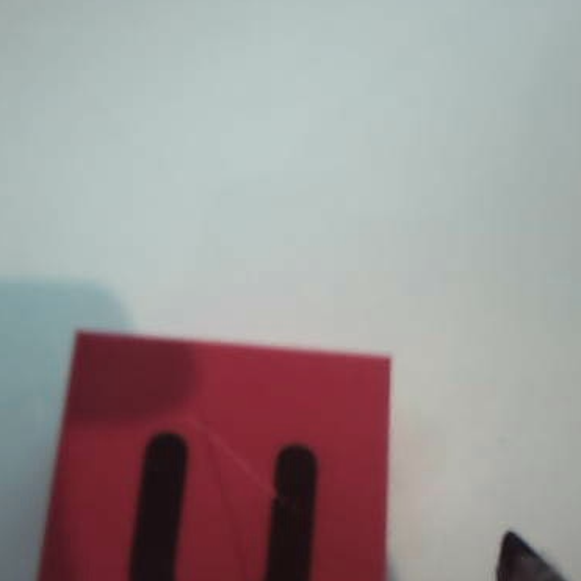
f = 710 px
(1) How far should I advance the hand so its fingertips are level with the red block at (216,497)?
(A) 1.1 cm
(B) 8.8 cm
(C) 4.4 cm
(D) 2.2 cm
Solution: A
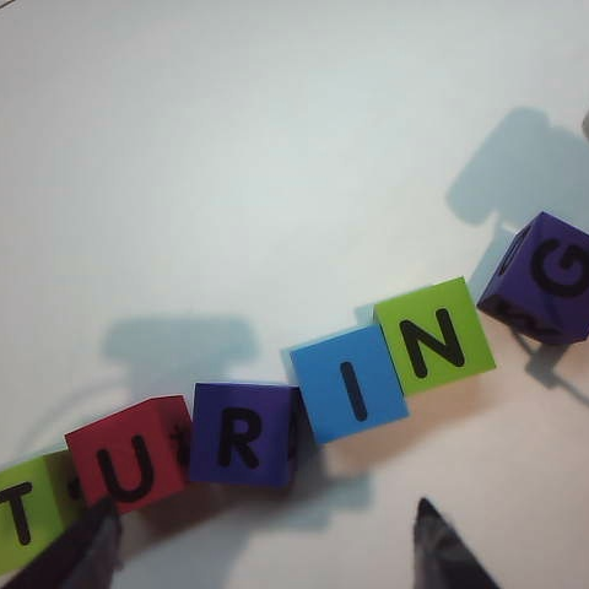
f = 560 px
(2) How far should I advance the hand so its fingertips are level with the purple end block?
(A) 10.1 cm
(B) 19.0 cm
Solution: B
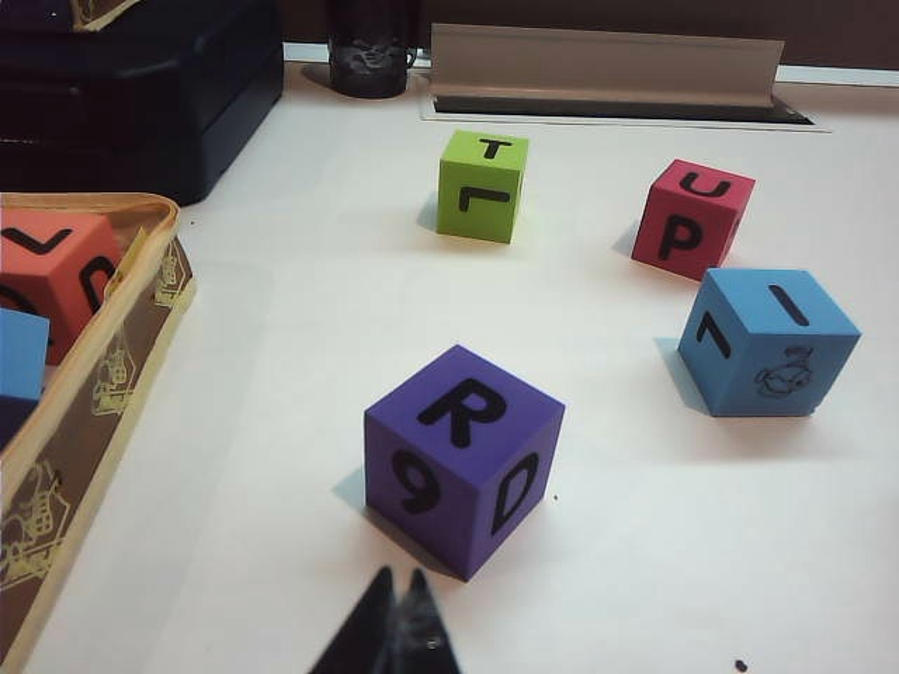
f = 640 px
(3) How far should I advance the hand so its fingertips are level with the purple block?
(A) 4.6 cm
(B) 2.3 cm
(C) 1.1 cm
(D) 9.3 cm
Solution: D
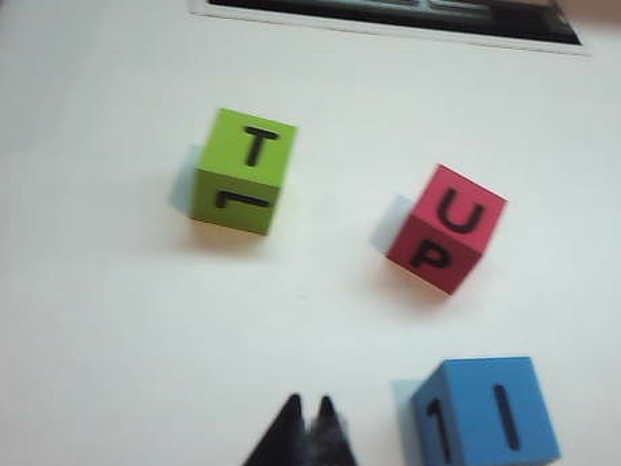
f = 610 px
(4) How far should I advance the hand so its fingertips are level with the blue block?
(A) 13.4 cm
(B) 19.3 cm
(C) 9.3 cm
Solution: A
